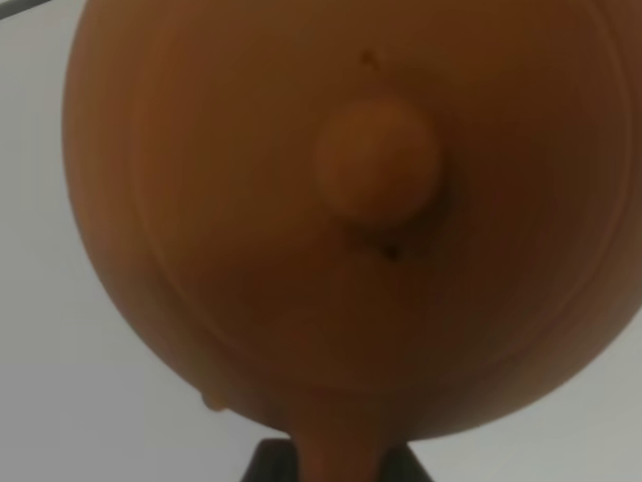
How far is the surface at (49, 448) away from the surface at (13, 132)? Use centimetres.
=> 11.5 centimeters.
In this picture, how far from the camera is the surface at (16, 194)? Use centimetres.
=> 24.2 centimeters.
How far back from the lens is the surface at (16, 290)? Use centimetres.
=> 25.5 centimeters.
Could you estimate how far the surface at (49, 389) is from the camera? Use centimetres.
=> 27.1 centimeters.
